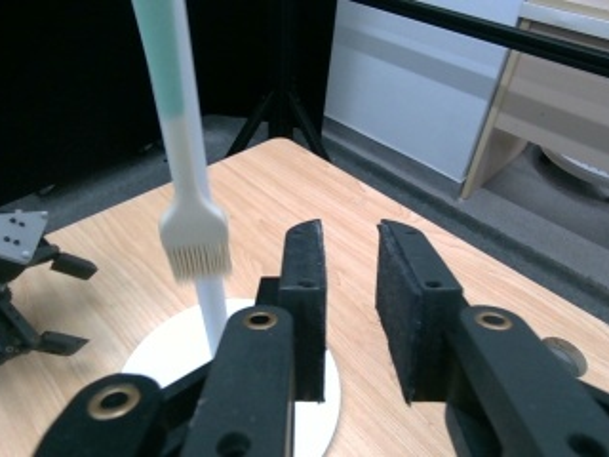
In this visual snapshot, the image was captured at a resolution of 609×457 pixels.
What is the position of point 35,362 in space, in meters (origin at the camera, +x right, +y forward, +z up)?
(-0.265, 0.412, -0.132)

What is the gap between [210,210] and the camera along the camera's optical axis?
192 mm

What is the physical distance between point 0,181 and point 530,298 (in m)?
1.58

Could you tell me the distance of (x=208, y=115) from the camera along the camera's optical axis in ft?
6.00

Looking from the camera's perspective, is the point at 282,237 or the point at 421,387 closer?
the point at 421,387

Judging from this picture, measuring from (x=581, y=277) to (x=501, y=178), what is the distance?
0.56 meters

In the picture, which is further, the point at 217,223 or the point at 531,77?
the point at 531,77

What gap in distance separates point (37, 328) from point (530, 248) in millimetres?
1447

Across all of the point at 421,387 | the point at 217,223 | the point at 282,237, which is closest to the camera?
the point at 421,387

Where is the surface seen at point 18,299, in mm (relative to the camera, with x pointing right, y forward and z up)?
(-318, 466, -79)

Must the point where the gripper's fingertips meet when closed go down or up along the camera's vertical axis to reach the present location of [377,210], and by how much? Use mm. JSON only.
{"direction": "up", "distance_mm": 33}

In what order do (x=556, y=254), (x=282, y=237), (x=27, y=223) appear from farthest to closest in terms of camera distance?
1. (x=556, y=254)
2. (x=282, y=237)
3. (x=27, y=223)

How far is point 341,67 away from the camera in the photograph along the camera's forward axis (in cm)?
173.6

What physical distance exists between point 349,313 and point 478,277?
181mm

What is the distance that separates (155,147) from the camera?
6.026 ft

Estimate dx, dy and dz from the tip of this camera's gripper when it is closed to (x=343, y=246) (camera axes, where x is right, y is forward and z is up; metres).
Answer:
(0.041, 0.441, -0.018)

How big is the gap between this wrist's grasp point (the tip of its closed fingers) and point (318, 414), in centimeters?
30.8

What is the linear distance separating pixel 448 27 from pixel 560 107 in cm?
48.4

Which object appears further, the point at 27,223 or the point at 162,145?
the point at 162,145

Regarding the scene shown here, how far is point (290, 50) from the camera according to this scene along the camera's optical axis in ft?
4.85

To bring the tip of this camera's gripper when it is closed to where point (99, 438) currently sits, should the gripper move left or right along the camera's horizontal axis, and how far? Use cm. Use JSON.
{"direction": "left", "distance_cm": 3.6}

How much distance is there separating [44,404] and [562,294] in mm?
1378

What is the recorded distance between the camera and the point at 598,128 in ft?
3.93

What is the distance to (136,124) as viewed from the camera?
5.352ft

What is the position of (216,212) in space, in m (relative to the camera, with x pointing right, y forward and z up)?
(-0.041, 0.194, 0.008)

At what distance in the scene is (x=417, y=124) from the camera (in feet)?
5.25

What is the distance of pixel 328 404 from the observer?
380mm
